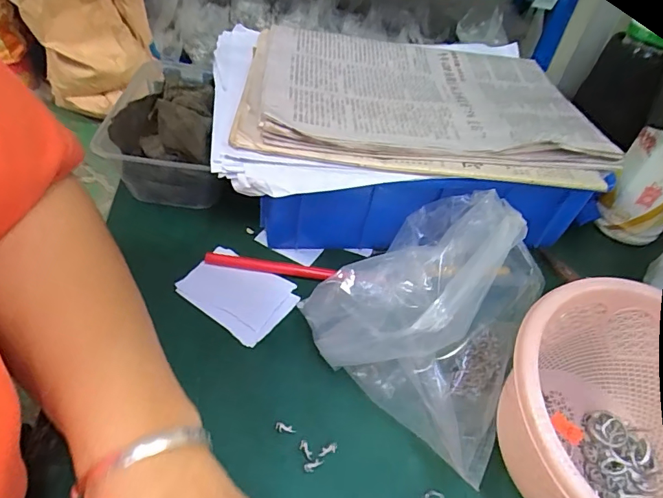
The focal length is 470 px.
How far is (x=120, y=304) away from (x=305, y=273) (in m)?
0.158

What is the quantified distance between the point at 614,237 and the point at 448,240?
10.44 inches

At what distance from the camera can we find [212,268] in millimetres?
373

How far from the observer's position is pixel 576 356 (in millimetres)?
315

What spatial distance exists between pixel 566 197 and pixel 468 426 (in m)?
0.211

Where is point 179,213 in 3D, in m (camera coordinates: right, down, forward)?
(-0.134, -0.032, 0.413)

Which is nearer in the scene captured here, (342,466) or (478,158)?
(342,466)

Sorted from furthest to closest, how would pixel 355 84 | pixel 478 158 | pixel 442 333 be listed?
pixel 355 84, pixel 478 158, pixel 442 333

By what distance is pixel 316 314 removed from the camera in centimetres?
31.3

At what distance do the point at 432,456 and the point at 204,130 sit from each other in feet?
0.962

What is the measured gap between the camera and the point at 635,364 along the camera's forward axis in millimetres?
307

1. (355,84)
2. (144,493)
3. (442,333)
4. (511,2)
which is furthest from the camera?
(511,2)

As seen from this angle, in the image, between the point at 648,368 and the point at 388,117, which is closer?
the point at 648,368

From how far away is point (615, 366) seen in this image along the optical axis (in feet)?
1.022

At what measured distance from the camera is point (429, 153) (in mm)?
345

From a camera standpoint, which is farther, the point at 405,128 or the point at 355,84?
the point at 355,84

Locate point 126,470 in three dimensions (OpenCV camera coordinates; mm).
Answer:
(-77, 83, 176)

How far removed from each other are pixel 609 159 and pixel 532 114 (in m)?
0.081

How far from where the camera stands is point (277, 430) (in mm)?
291

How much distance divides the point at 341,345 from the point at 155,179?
22.5cm

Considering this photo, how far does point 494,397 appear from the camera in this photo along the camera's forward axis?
0.307m

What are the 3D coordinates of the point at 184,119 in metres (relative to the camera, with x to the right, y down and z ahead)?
(-0.117, -0.103, 0.375)

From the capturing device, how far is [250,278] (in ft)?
1.232
